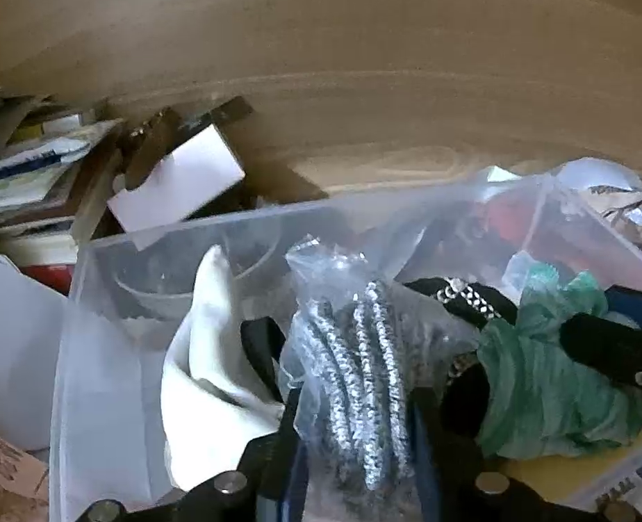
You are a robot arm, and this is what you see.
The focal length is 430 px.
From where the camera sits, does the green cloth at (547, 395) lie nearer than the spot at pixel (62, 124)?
yes
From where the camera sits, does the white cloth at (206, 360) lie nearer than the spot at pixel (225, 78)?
yes
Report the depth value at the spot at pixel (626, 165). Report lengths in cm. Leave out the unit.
34.7
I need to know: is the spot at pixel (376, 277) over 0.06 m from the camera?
yes
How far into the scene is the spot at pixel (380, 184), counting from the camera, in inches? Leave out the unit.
12.7
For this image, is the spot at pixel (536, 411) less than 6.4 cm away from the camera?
no
